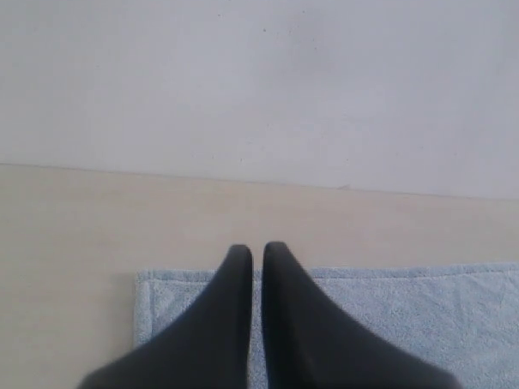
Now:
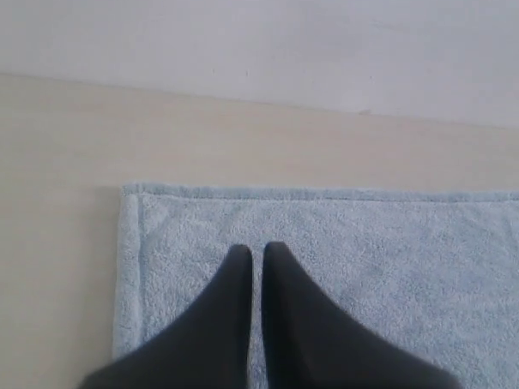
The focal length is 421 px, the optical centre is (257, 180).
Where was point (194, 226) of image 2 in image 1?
hidden
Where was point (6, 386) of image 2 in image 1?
out of view
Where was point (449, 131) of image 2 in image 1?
[418, 204]
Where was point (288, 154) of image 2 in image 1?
[275, 234]
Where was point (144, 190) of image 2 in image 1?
[154, 277]
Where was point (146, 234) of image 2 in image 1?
[156, 318]
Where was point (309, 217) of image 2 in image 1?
hidden
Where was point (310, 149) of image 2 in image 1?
[294, 228]
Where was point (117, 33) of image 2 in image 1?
[133, 133]
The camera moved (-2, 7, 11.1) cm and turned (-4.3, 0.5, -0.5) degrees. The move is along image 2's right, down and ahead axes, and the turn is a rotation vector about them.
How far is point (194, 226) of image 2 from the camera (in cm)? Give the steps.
Match in image 1: hidden, so can't triangulate
Depth: about 40.1 cm
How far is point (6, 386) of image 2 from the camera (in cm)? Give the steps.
Match in image 1: out of view, so can't triangulate
Depth: about 26.0 cm
